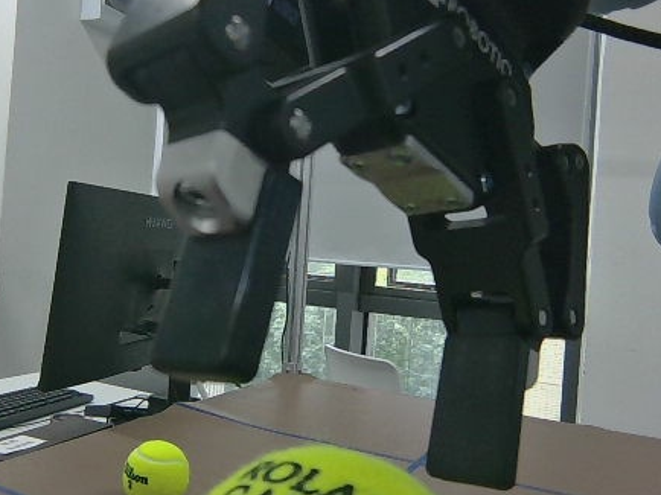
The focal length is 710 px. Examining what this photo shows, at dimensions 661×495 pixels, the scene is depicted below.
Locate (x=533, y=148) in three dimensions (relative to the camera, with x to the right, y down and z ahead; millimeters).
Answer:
(54, -27, 194)

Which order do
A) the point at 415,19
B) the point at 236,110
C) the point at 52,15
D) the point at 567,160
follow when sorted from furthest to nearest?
the point at 52,15 → the point at 567,160 → the point at 415,19 → the point at 236,110

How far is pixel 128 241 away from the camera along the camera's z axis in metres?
1.192

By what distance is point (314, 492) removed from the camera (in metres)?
0.109

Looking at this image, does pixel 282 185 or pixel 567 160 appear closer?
pixel 282 185

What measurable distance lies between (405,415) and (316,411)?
0.508 ft

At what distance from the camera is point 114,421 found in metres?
1.237

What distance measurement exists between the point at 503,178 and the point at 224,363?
10.3 centimetres

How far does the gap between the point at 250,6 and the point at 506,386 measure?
0.125 metres

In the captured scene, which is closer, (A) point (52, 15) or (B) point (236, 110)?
(B) point (236, 110)

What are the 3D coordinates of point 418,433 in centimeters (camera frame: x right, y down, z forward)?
(13.4, 28.6, 111.0)

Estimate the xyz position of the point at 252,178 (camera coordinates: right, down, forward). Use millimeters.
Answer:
(-13, -11, 118)

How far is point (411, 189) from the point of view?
0.178 meters

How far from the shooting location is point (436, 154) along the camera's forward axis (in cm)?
16.5

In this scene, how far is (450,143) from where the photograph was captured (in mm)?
170

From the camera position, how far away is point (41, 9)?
2392 millimetres

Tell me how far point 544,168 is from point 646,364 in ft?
7.922

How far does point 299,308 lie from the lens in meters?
1.471

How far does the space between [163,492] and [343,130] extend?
2.134ft

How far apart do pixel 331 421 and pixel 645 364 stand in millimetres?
1620

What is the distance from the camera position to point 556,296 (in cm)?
21.1

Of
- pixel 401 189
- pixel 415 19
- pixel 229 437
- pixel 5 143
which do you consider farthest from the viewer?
pixel 5 143

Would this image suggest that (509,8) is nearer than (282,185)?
No
